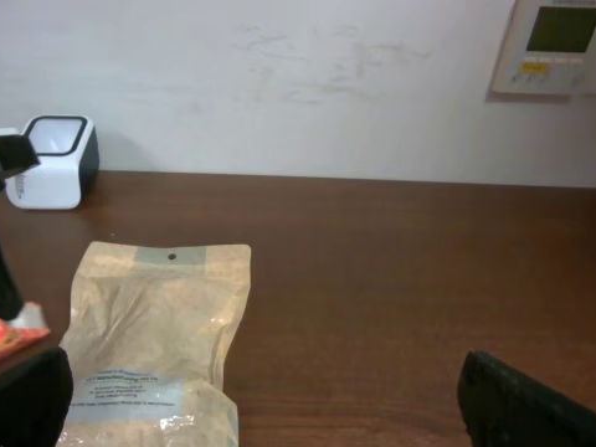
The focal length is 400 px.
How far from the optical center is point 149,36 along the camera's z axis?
0.524 metres

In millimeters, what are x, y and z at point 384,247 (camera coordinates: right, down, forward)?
(97, 28, 471)

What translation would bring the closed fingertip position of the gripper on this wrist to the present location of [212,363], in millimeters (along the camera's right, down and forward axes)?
(-52, 65, 189)

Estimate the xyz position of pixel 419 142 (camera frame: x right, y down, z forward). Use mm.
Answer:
(184, -125, 636)

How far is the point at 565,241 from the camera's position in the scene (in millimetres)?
519

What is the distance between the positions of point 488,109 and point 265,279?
0.446 m

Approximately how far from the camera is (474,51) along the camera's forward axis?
1.892 feet

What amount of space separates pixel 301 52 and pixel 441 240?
31.0cm

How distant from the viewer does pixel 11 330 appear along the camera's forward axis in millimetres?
256

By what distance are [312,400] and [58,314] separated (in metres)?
0.226

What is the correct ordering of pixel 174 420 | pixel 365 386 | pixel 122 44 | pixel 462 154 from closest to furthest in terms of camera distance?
1. pixel 174 420
2. pixel 365 386
3. pixel 122 44
4. pixel 462 154

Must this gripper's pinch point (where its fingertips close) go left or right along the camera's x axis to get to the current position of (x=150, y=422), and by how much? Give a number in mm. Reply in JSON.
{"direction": "left", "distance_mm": 81}

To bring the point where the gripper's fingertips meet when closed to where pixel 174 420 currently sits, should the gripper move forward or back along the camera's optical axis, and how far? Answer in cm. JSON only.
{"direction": "forward", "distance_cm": 14.7}

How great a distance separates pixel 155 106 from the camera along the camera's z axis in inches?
22.47

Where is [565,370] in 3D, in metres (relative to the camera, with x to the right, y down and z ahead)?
(0.208, 0.115, 0.331)

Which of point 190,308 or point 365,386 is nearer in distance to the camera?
point 365,386

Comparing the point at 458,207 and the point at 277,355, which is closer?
the point at 277,355

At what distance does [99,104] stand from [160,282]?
0.359m

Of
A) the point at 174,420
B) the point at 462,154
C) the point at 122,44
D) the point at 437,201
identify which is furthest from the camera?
the point at 462,154

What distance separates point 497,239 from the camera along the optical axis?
1.676 ft

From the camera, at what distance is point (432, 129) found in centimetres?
62.8

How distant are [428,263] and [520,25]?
0.369m

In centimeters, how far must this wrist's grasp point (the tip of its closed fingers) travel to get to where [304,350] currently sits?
23.8

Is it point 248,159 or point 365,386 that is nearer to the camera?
point 365,386

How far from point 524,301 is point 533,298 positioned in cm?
1.2

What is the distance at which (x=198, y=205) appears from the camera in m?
0.525

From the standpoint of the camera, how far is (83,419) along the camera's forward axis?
23.3 centimetres
